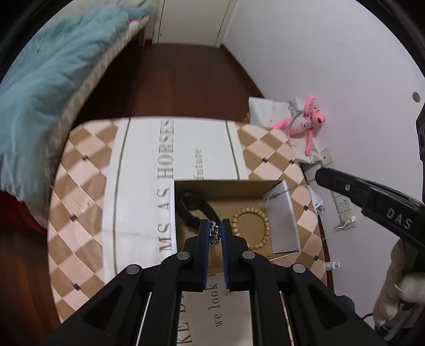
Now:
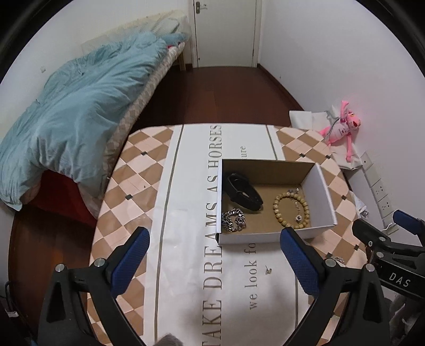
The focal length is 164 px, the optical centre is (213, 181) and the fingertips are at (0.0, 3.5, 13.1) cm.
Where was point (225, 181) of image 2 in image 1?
[178, 204]
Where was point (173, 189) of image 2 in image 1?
[119, 208]
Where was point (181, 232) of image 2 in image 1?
[134, 259]
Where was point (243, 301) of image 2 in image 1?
[209, 321]
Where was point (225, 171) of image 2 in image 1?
[177, 191]
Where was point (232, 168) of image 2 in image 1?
[186, 188]
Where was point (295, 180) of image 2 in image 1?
[256, 193]
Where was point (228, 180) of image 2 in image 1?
[182, 203]
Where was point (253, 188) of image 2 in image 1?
[209, 206]
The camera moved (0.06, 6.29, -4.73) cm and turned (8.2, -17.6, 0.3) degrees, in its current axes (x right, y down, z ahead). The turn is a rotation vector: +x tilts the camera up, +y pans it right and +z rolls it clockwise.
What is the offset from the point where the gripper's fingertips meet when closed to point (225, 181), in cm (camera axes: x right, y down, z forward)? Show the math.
Match in image 1: (178, 204)
Lens distortion: small
With the camera's turn undone = (178, 204) rotated by (-8.2, 17.6, -0.3) degrees = (229, 228)
Shift in y = 228 - 181 = 47 px
Pixels from centre = 228 - 181 = 47 px
Depth = (focal length * move down - pixels from centre * move ahead) / shift = (164 * 6.29 - 47 * (-4.73)) / 47 = (1031.56 - (-222.31)) / 47 = 1253.87 / 47 = 26.7 cm
Right of the camera = (x - centre x) * depth / focal length = (225 - 213) * 26.7 / 164 = 2.0 cm
Down from the camera = (y - centre y) * depth / focal length = (181 - 181) * 26.7 / 164 = 0.0 cm
Offset = (right, down, depth) - fingertips = (2.0, 0.0, 26.7) - (0.0, 3.5, 13.1) = (2.0, -3.5, 13.6) cm
Is that point where the fingertips would close? no
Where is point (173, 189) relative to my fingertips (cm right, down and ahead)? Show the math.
Match in image 1: (119, 208)
Lens distortion: significant, but it mostly cancels in the depth
With the camera's turn undone = (119, 208) rotated by (-8.2, 17.6, -0.3) degrees = (176, 229)
Shift in y = 229 - 189 = 40 px
Pixels from centre = 229 - 181 = 48 px
Depth = (focal length * move down - pixels from centre * move ahead) / shift = (164 * 6.29 - 48 * (-4.73)) / 40 = (1031.56 - (-227.04)) / 40 = 1258.6 / 40 = 31.5 cm
Right of the camera: about -7.9 cm
Down from the camera: about 1.7 cm
Offset = (right, down, depth) - fingertips = (-7.9, 1.7, 31.5) - (0.0, 3.5, 13.1) = (-7.9, -1.8, 18.4) cm
Is that point where the fingertips would close? no
